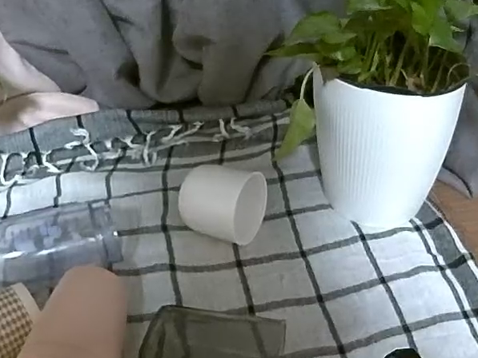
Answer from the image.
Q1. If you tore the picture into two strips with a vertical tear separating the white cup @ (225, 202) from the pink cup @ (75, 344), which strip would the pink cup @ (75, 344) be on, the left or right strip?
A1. left

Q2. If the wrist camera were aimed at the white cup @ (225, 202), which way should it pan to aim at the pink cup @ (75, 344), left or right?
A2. left

